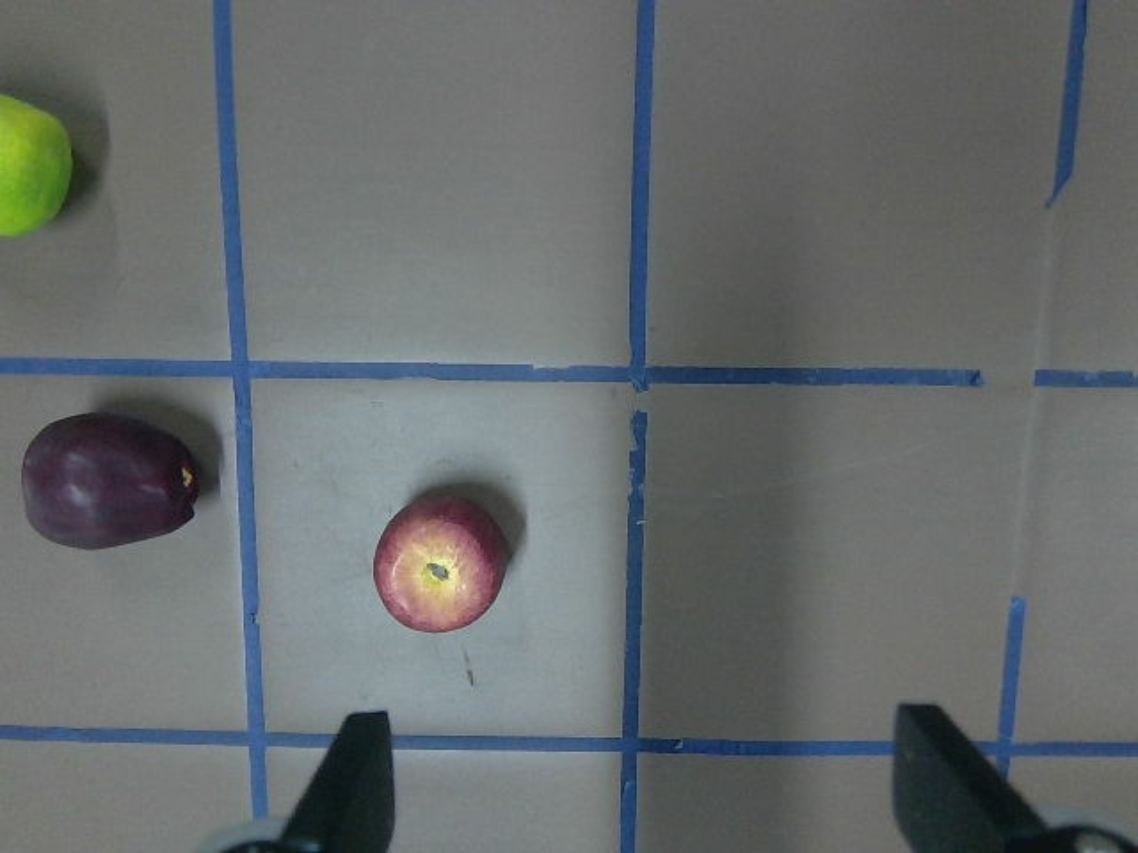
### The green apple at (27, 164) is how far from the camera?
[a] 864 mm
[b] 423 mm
b

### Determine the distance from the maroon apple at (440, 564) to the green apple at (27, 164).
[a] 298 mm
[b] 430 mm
a

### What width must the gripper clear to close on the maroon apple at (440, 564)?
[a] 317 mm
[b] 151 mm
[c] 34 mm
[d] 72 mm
d

